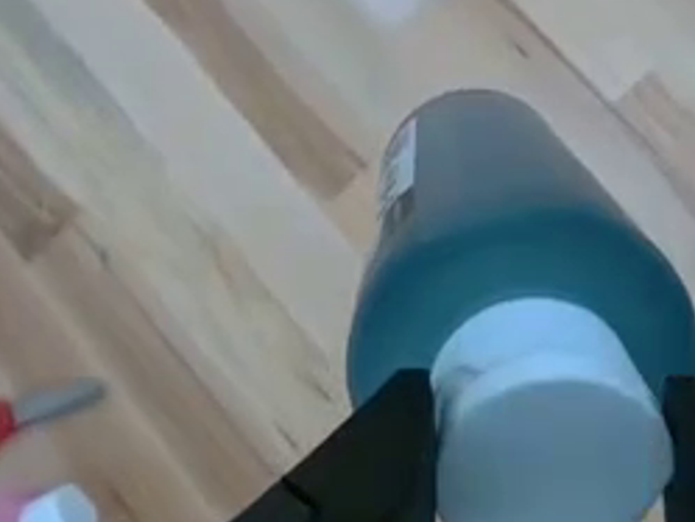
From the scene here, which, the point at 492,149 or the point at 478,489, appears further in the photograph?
the point at 492,149

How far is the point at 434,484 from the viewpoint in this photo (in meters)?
0.09

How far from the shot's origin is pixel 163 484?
44.5cm

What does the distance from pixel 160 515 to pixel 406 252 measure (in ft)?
1.18

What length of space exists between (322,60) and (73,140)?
13.4cm

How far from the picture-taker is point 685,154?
1.272 feet

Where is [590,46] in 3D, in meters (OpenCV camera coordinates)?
(0.112, -0.098, 0.404)

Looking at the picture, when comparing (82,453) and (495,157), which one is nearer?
(495,157)

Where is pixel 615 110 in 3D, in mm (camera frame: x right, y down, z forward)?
(122, -68, 399)

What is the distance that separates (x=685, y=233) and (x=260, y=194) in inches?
7.84

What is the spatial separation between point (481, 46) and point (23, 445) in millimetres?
295

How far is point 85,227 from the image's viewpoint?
47.1cm

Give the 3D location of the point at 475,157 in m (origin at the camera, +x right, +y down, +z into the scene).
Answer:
(0.021, -0.017, 0.146)

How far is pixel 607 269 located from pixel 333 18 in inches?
13.80

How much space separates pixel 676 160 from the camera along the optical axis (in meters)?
0.39

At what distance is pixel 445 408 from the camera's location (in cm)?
9.6

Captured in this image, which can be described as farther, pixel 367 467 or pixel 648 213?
pixel 648 213

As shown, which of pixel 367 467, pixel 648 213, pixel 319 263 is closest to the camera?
pixel 367 467

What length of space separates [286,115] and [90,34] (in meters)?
0.12

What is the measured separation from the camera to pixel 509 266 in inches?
4.52

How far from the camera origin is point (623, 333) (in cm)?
11.4

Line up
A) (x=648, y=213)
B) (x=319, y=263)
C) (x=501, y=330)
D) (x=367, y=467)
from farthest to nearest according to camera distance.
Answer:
1. (x=319, y=263)
2. (x=648, y=213)
3. (x=501, y=330)
4. (x=367, y=467)

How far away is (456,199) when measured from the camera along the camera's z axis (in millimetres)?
126
